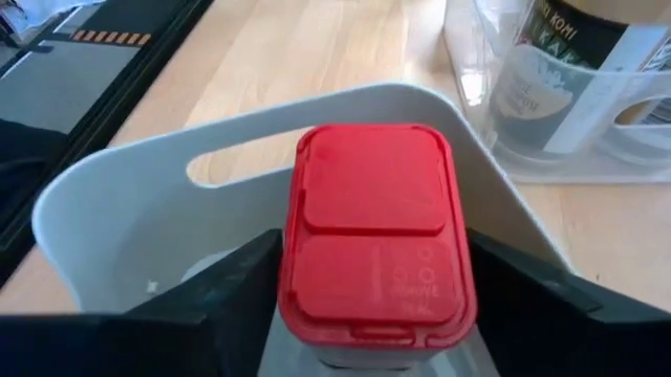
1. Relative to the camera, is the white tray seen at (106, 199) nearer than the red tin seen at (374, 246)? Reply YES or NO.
NO
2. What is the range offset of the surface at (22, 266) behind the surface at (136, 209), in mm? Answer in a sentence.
The surface at (22, 266) sits 51 mm further back.
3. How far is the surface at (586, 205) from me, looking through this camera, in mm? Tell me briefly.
About 188 mm.
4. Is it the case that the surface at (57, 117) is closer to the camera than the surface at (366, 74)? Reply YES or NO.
NO
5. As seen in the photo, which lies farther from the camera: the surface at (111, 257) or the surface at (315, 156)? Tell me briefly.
The surface at (111, 257), I'd say.
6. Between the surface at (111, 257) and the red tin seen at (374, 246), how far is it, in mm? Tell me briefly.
Roughly 107 mm in a straight line.
